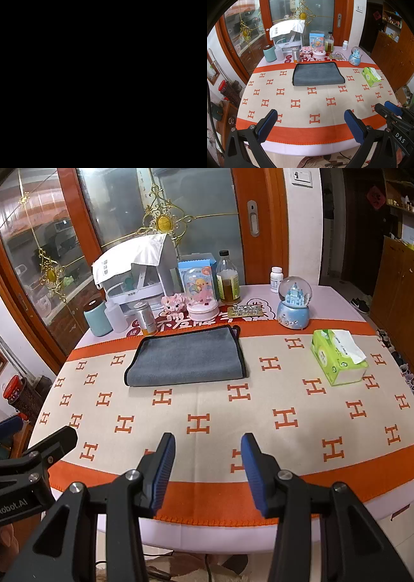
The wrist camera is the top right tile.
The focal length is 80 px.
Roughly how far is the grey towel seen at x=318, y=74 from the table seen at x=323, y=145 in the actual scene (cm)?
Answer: 38.9 centimetres
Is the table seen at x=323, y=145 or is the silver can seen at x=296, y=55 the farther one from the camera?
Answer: the silver can
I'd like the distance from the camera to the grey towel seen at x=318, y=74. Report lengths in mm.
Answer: 479 millimetres
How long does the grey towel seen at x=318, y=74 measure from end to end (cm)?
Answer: 29.7 centimetres
